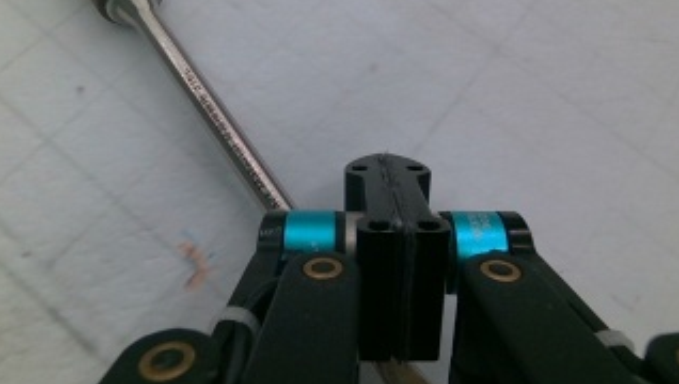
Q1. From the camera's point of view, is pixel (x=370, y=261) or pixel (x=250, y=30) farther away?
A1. pixel (x=250, y=30)

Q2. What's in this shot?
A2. A black gripper with teal-blue parts is in front of a shiny metal tool lying on a pale surface with faint lines.

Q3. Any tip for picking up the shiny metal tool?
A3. Grip firmly across its shaft.

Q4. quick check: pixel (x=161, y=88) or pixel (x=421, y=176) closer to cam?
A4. pixel (x=421, y=176)

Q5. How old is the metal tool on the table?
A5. The photo can't tell me how old it is.

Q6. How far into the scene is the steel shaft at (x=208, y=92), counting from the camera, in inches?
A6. 4.4

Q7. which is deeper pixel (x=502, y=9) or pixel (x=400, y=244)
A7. pixel (x=502, y=9)

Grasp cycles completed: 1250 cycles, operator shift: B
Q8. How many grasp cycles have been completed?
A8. 1250 grasp cycles have been completed.

